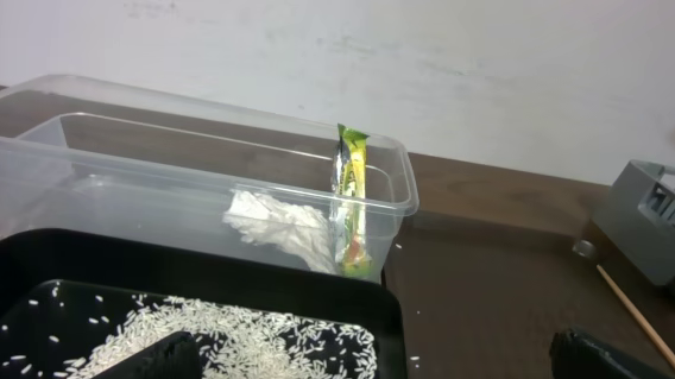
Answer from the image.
**Left/right offset of the black tray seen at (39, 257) with respect to the end effector?**
Left: 9.0 inches.

**What's the range from the camera to the black tray?**
Approximately 10.3 inches.

